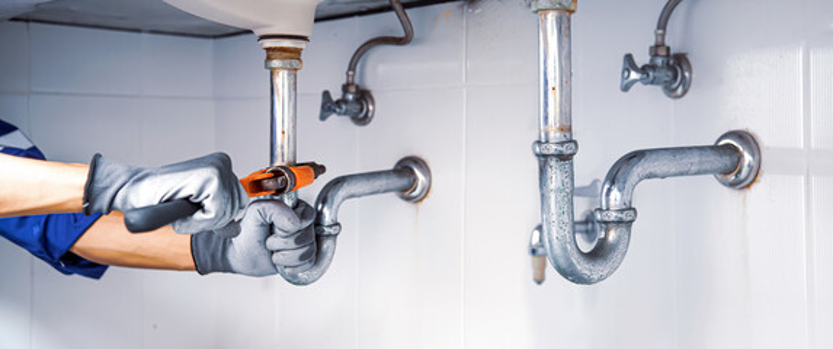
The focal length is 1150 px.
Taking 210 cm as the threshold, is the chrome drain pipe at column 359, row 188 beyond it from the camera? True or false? false
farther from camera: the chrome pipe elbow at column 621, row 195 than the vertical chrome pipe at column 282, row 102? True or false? false
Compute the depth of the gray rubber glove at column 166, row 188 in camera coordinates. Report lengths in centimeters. 102.8 cm
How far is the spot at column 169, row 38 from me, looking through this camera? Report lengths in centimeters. 183.8 cm
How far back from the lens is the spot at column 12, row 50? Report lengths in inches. 65.5 in
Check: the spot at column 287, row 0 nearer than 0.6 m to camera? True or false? false
